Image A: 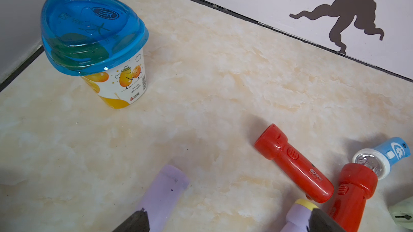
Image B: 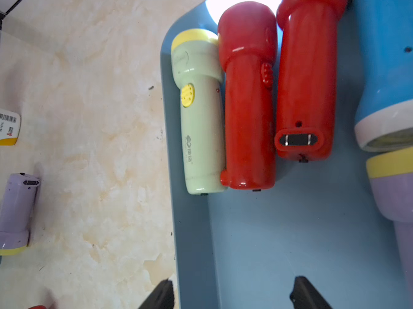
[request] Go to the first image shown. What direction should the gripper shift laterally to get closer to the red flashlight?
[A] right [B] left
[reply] [A]
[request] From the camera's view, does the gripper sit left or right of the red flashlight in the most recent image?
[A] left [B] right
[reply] [A]
